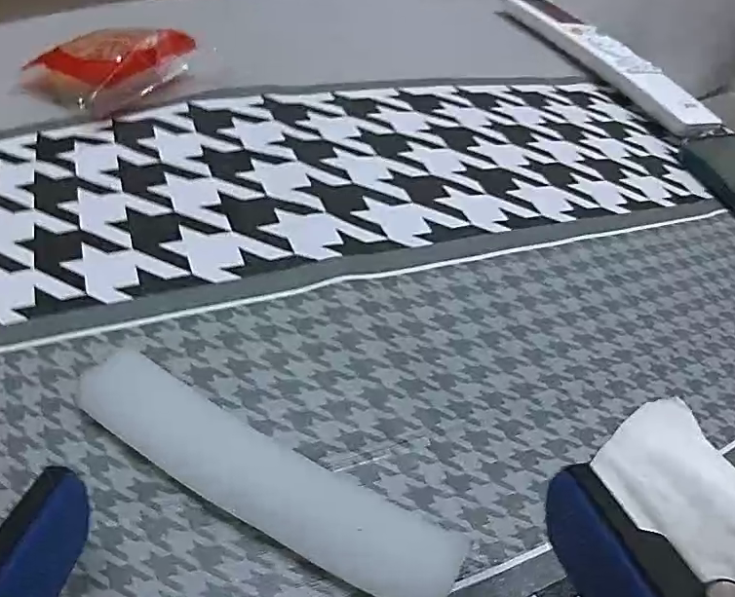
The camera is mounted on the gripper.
Query: Which one is deeper in the image, the point at 602,308 or the point at 667,578?
Result: The point at 602,308
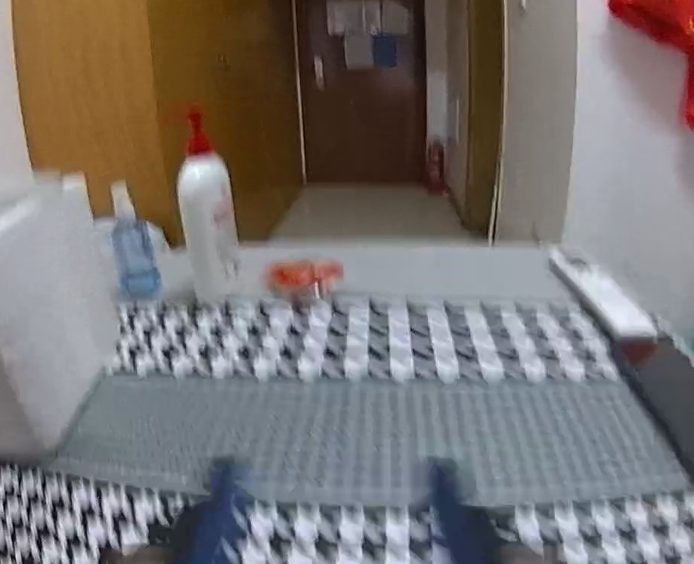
Query: Which one is deeper in the image, the point at 395,97 or the point at 206,61?
Result: The point at 395,97
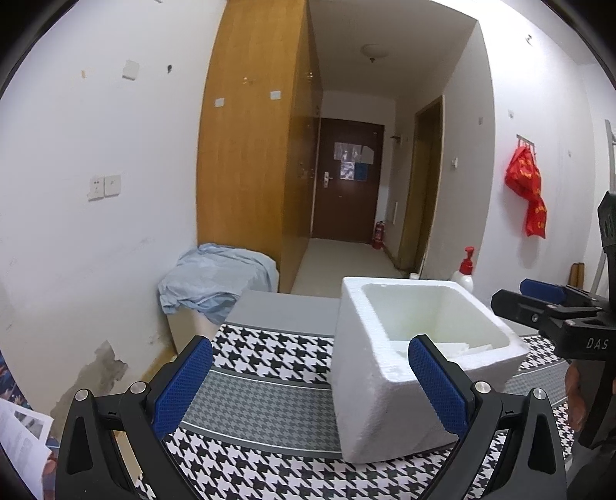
Query: Which one is deeper in the image, the point at 179,330 or the point at 489,373?
Result: The point at 179,330
